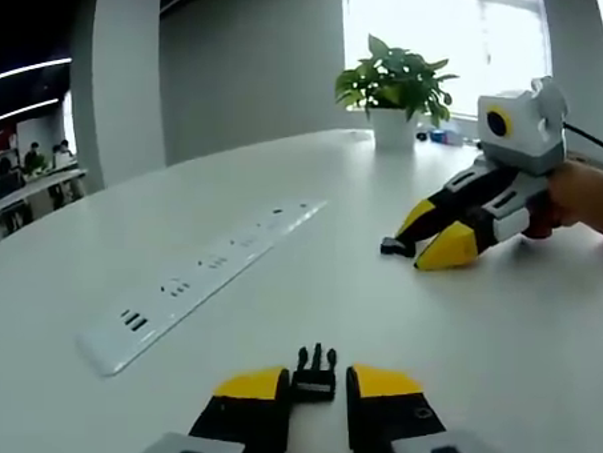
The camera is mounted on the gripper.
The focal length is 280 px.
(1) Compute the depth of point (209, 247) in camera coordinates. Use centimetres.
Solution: Roughly 26 cm
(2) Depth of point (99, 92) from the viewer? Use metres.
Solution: Roughly 1.63 m
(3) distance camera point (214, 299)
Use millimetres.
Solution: Roughly 187 mm
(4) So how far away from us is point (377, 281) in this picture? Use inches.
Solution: Roughly 8 in
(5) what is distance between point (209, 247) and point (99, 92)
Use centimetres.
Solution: Roughly 232 cm
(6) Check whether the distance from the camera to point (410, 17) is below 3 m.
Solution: Yes
